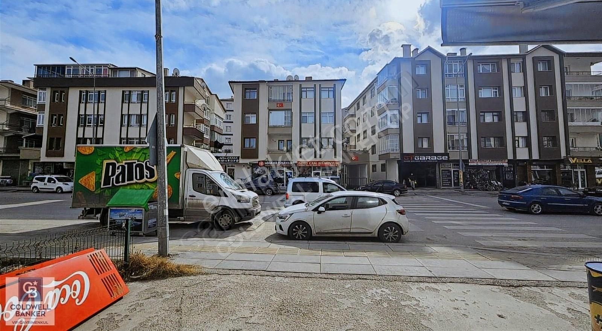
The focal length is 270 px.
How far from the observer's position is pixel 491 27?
252 centimetres

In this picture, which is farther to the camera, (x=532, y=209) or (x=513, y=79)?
(x=513, y=79)

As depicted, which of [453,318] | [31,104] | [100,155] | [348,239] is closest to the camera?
[453,318]

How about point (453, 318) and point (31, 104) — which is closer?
point (453, 318)

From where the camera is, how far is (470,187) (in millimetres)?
31062

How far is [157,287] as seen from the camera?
443 centimetres

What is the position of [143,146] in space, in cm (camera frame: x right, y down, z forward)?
(-556, -66, 946)

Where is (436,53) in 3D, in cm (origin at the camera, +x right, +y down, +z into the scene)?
(1664, -1382, 3306)

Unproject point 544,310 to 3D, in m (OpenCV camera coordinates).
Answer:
(3.45, 2.05, 3.80)

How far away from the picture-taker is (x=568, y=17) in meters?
2.43

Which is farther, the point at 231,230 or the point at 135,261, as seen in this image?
the point at 231,230

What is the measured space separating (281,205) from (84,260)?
13.2 m

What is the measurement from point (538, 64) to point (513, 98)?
17.7 feet

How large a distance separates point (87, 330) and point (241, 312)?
5.90 feet

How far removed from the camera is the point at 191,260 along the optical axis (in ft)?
19.1

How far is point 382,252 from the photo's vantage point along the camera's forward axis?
668cm

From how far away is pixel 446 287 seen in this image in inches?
180

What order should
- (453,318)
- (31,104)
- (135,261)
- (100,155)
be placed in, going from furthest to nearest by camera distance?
(31,104)
(100,155)
(135,261)
(453,318)

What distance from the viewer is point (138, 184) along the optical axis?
938cm

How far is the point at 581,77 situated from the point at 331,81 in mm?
30433

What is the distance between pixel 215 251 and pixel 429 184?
3090 centimetres

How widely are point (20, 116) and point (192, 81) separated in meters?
25.4

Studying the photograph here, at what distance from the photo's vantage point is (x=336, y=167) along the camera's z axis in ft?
106
